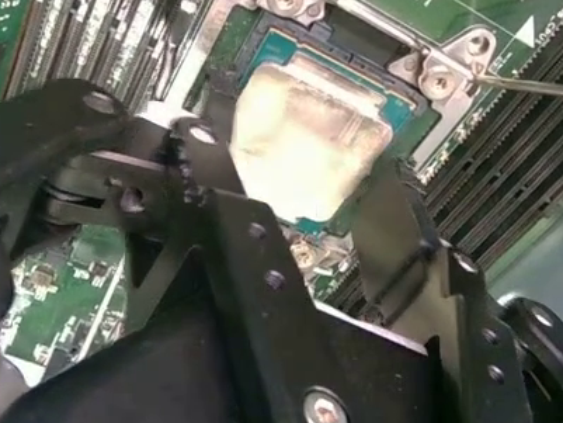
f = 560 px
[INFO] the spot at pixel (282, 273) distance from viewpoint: 8.2 cm
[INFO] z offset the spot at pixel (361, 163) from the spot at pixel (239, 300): 8.1 cm
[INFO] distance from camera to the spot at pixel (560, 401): 10.1 cm
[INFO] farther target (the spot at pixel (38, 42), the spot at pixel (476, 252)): the spot at pixel (476, 252)
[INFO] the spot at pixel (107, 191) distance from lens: 9.9 cm
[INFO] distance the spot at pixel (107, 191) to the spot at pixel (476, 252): 13.1 cm
